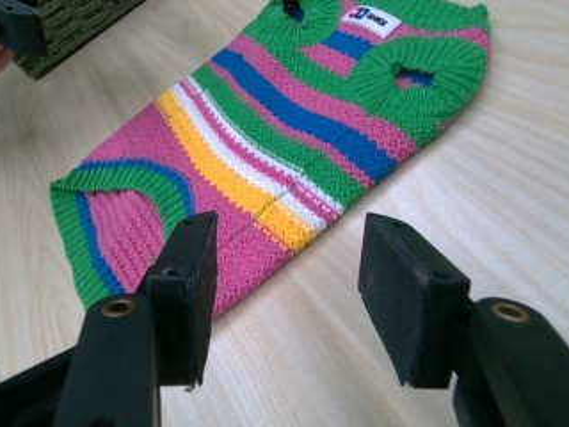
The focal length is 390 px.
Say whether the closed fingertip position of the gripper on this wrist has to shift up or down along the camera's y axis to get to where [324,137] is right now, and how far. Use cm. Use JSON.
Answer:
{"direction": "up", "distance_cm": 4.5}

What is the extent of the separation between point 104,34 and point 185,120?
0.20m

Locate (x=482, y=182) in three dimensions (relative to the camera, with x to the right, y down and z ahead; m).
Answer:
(0.087, -0.014, 0.177)

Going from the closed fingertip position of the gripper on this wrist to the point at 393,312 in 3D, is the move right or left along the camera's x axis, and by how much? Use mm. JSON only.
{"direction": "right", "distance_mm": 24}

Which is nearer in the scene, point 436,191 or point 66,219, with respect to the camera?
point 436,191

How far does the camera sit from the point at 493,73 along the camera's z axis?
0.20 m

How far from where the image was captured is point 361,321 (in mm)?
163

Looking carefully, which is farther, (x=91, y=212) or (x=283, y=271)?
(x=91, y=212)

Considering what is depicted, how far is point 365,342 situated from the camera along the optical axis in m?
0.16

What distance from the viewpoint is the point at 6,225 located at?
26.5 centimetres

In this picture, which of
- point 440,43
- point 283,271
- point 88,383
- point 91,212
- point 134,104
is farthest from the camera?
point 134,104

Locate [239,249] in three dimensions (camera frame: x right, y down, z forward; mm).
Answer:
(-22, 18, 187)

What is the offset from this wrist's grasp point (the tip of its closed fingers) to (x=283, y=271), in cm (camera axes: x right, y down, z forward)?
(0.0, 2.1, 7.1)

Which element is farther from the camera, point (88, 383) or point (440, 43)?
point (440, 43)

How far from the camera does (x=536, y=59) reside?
201 millimetres

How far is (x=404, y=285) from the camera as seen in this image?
81mm

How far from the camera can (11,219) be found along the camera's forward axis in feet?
0.87

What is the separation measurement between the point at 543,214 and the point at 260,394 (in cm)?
13.6

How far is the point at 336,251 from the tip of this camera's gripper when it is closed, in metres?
0.07

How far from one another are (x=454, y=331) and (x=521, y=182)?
12.5cm

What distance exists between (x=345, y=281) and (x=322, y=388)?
45 millimetres

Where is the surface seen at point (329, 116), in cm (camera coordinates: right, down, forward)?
(2.4, -5.1, 20.8)

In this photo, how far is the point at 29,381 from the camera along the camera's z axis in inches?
2.29

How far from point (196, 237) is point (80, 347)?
3.6 cm

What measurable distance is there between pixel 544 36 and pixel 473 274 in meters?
0.14

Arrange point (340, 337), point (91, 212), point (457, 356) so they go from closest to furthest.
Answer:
1. point (457, 356)
2. point (340, 337)
3. point (91, 212)

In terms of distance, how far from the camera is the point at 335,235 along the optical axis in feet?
0.61
